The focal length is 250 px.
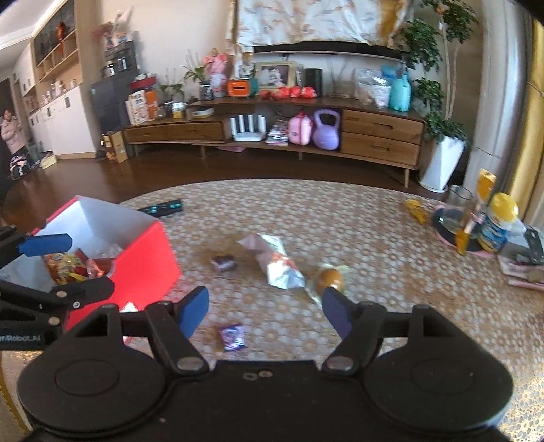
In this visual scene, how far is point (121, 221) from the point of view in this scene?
36.9 centimetres

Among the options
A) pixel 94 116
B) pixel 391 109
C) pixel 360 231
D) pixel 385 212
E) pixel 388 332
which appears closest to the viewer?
pixel 388 332

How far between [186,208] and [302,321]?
13.80 inches

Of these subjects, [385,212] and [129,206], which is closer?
[385,212]

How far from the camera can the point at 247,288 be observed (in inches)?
13.96

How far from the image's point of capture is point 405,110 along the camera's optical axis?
4.196 ft

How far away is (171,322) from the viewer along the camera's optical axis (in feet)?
0.254

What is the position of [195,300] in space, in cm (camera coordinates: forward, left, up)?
(11.4, 3.3, -3.2)

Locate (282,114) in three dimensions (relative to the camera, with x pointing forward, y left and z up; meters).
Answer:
(1.785, -0.122, 0.890)

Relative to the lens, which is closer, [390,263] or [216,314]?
[216,314]

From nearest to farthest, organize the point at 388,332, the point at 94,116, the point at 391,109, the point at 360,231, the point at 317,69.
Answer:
the point at 388,332 < the point at 360,231 < the point at 391,109 < the point at 317,69 < the point at 94,116

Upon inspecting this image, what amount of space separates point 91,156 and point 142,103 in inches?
45.12

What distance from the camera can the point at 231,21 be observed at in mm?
1346

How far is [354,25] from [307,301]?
1658 mm

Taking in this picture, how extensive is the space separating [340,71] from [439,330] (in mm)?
1899

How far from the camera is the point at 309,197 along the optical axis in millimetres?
529

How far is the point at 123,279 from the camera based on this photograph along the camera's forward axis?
0.270 m

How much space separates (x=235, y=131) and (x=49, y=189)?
2.237 metres

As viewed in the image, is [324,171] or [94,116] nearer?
[324,171]

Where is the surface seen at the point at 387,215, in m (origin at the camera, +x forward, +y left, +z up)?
(0.466, -0.241, 0.033)

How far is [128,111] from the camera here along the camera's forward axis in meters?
2.008

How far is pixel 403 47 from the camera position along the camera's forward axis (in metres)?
1.054

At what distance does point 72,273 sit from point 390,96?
1667mm
